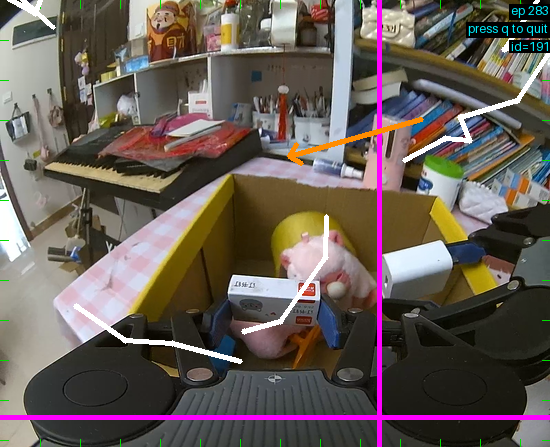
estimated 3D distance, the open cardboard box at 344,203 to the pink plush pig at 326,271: 4.5 inches.
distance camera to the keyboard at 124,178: 21.7 inches.
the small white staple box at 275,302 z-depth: 5.5 inches.
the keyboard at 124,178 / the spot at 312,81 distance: 26.9 inches.
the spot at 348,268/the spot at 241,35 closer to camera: The spot at 348,268.
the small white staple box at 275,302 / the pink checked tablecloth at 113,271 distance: 11.2 inches.
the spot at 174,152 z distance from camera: 21.5 inches.
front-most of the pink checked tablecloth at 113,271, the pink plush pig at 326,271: The pink plush pig.
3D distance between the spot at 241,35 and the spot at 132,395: 34.2 inches.
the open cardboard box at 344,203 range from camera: 10.8 inches.
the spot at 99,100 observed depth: 37.4 inches.
